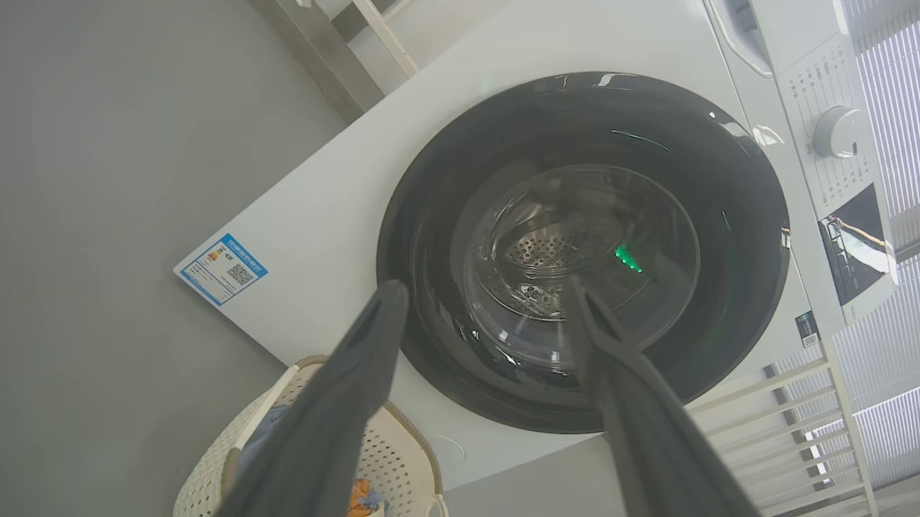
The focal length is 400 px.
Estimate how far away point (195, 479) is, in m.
0.380
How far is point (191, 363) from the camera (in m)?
0.488
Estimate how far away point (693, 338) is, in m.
0.491
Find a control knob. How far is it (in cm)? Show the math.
Position in the image: (836, 132)
Opposite edges: (839, 106), (839, 158)
Size in the image = 158 - 106 = 52 px
True size ≈ 5.3 cm
Depth = focal length * true size / size in the image = 400 * 5.3 / 52 = 40.8 cm
